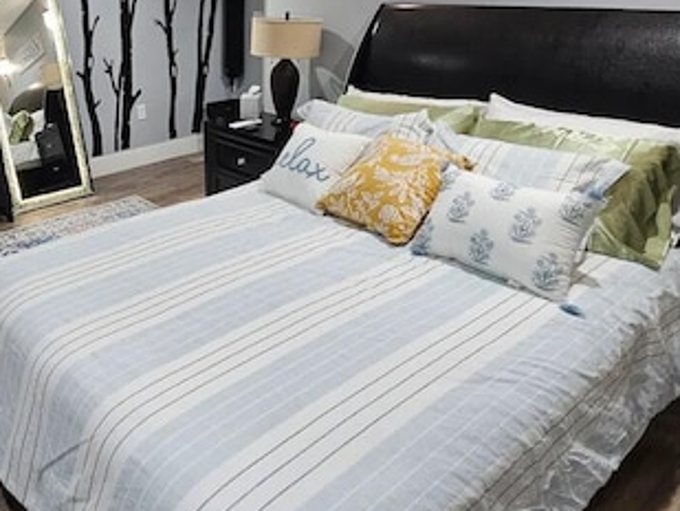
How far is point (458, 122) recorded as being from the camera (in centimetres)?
238

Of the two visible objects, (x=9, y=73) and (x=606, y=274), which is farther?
(x=9, y=73)

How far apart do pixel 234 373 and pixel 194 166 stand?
3.63 metres

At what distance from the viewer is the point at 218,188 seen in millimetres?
3379

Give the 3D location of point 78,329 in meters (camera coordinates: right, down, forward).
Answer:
(-0.69, 0.19, 1.39)

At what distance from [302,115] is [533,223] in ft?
4.18

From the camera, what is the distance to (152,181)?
14.0 ft

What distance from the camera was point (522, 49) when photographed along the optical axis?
8.11ft

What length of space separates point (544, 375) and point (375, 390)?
40 cm

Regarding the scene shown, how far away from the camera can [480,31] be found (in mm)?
2567

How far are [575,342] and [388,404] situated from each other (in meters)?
0.57

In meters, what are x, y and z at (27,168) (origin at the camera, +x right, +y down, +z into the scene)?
(-2.21, -0.61, 3.66)

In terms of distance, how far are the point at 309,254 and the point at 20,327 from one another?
92 centimetres

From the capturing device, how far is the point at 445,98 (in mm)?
2682

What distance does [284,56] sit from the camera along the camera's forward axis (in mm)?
2924

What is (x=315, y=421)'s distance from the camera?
47.6 inches

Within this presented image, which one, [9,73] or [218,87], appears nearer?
[9,73]

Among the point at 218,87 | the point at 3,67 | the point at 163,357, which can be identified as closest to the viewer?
the point at 163,357

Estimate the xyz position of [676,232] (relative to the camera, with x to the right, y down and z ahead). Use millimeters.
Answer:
(1025, -80, 2179)

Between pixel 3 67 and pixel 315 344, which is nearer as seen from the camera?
pixel 315 344

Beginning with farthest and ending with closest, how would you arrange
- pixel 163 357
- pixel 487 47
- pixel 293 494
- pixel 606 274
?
pixel 487 47, pixel 606 274, pixel 163 357, pixel 293 494

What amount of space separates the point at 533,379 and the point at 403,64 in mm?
1769

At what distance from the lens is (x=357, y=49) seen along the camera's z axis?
3.04m
